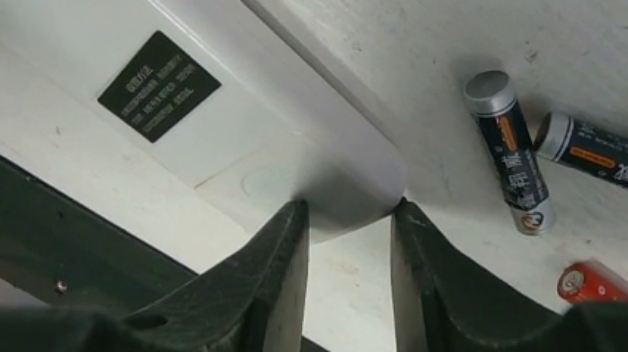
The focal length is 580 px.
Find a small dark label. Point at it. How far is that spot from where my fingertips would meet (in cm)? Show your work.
Where the fingertips would meet: at (346, 209), depth: about 14.9 cm
Small dark label: at (159, 87), depth: about 12.9 cm
Ahead = object depth - fingertip depth = 12.9 - 14.9 = -2.0 cm
Right of the fingertips: about -4.1 cm
Down from the fingertips: about -3.0 cm
Distance = sqrt(ahead^2 + right^2 + down^2) = sqrt((-2.0)^2 + (-4.1)^2 + (-3.0)^2) = 5.5 cm
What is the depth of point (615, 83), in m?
0.111
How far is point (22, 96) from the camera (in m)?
0.185
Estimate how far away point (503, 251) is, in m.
0.159
